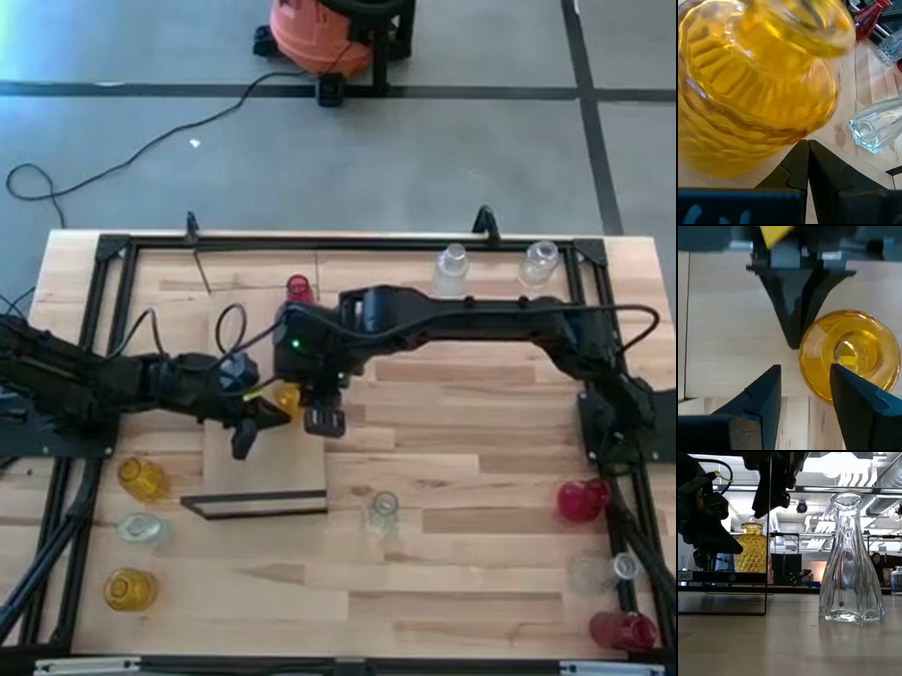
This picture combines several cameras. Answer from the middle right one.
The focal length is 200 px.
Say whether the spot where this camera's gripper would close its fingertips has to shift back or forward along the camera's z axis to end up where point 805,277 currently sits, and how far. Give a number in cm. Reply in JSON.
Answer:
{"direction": "forward", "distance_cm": 3.6}

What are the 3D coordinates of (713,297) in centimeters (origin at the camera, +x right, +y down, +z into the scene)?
(-9.5, -5.0, 24.8)

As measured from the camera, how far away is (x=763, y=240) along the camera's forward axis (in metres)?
0.13

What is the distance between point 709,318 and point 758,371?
8.9 cm

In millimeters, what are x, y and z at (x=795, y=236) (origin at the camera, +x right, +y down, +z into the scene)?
(3, -65, 131)

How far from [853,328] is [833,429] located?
16.5cm

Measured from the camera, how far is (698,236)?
10.1cm

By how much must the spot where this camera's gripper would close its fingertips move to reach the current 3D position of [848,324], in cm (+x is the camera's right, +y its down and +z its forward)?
(3.4, -2.9, 4.1)

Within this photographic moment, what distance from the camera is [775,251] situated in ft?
0.42

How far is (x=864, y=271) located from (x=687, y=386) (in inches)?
9.72

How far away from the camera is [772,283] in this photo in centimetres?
15.3

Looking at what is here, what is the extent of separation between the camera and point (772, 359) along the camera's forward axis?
0.761 ft

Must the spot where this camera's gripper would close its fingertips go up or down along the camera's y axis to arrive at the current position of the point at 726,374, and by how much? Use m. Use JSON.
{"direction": "down", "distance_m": 0.024}

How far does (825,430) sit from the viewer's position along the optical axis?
0.852 feet

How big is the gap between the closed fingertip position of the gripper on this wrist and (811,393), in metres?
0.12

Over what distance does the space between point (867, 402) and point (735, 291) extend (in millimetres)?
217

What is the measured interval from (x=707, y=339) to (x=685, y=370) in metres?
0.04

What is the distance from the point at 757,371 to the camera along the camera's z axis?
232 mm

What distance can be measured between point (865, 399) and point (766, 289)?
0.410 feet

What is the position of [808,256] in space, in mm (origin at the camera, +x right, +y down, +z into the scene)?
(14, -61, 151)

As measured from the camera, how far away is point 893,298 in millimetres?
228

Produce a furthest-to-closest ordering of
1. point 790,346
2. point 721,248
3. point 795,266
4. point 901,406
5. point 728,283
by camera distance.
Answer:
point 728,283, point 790,346, point 795,266, point 721,248, point 901,406

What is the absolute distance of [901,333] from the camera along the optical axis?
0.729 feet

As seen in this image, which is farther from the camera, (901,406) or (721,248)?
(721,248)

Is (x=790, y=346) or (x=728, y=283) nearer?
(x=790, y=346)

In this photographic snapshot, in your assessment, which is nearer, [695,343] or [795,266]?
[795,266]

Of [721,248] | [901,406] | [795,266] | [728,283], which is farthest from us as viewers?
[728,283]
